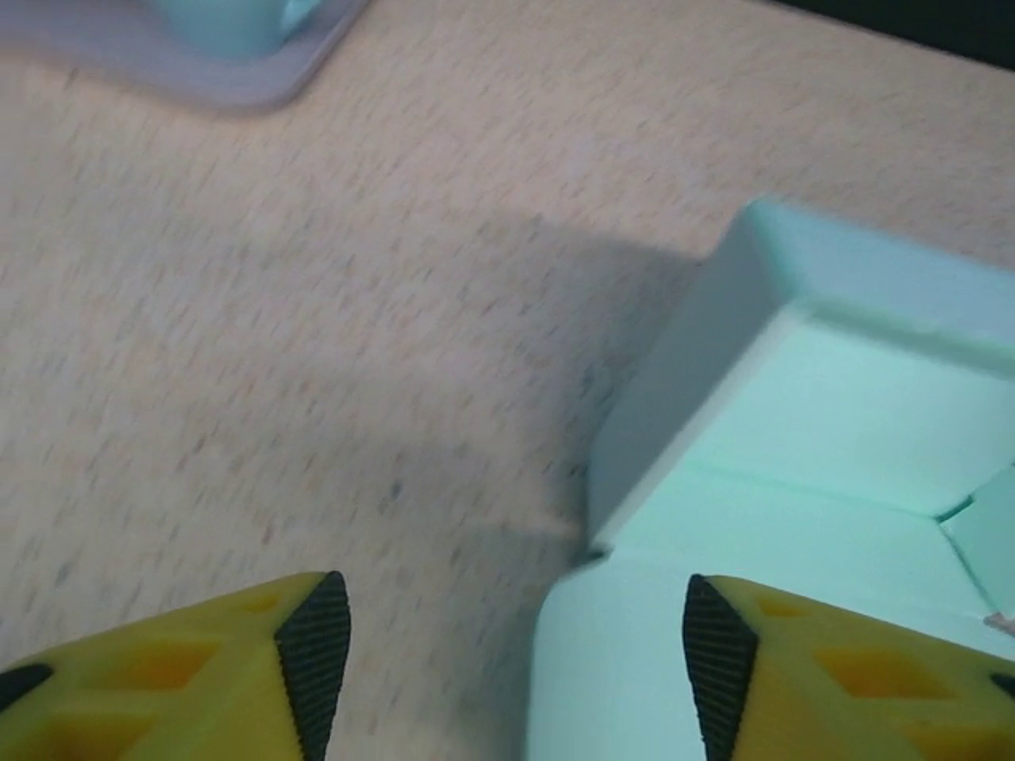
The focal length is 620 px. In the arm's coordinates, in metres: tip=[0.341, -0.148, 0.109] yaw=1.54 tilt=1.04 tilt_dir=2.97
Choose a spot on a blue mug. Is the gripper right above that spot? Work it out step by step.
Blue mug: pixel (219, 27)
Spot straight below the gripper: (433, 678)
Gap right in the picture ≈ -0.117 m
Gap up in the picture ≈ 0.254 m
Picture right, in the arm's axes = (cos(yaw), sin(yaw)) = (cos(1.54), sin(1.54)) = (0.031, 1.000)
Picture up, in the arm's axes = (-sin(yaw), cos(yaw)) = (-1.000, 0.031)
Move = gap right × picture right + gap up × picture up = -0.117 × (0.031, 1.000) + 0.254 × (-1.000, 0.031) = (-0.258, -0.109) m
Goal = tip + move = (0.341, -0.148) + (-0.258, -0.109) = (0.083, -0.257) m
Length of the move = √((-0.258)² + (-0.109)²) = 0.280 m
Lined up (within 0.02 m)? 0.280 ≥ 0.02, so no
